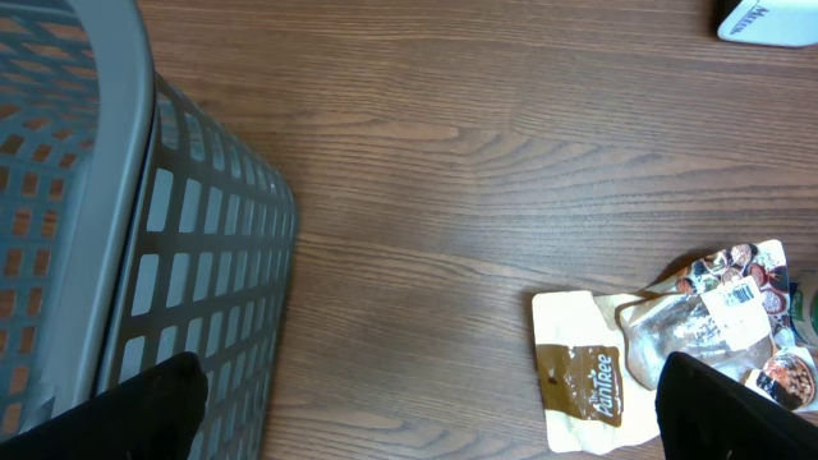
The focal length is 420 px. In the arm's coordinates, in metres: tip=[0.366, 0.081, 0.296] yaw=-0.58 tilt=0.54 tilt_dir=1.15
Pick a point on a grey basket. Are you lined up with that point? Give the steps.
Grey basket: at (148, 217)
Spot straight below the gripper: (439, 291)
Offset right in the picture ~ -0.110 m
Offset up in the picture ~ 0.042 m
Picture right, in the arm's axes = (cos(yaw), sin(yaw)) = (cos(-0.58), sin(-0.58)) = (0.836, -0.548)
Picture up, in the arm's axes = (-sin(yaw), cos(yaw)) = (0.548, 0.836)
Move = offset right * picture right + offset up * picture up = -0.110 * (0.836, -0.548) + 0.042 * (0.548, 0.836) = (-0.069, 0.095) m
New position = tip + move = (0.366, 0.081) + (-0.069, 0.095) = (0.297, 0.176) m
Distance to move = sqrt((-0.069)**2 + 0.095**2) = 0.117 m
Lined up (within 0.02 m)? 0.117 >= 0.02, so no
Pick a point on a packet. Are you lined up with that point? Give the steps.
Packet: at (711, 313)
Spot straight below the gripper: (439, 291)
Offset right in the picture ~ 0.220 m
Offset up in the picture ~ -0.013 m
Picture right, in the arm's axes = (cos(yaw), sin(yaw)) = (cos(-0.58), sin(-0.58)) = (0.836, -0.548)
Picture up, in the arm's axes = (-sin(yaw), cos(yaw)) = (0.548, 0.836)
Move = offset right * picture right + offset up * picture up = 0.220 * (0.836, -0.548) + (-0.013) * (0.548, 0.836) = (0.177, -0.131) m
New position = tip + move = (0.366, 0.081) + (0.177, -0.131) = (0.543, -0.050) m
Distance to move = sqrt(0.177**2 + (-0.131)**2) = 0.220 m
Lined up (within 0.02 m)? 0.220 >= 0.02, so no
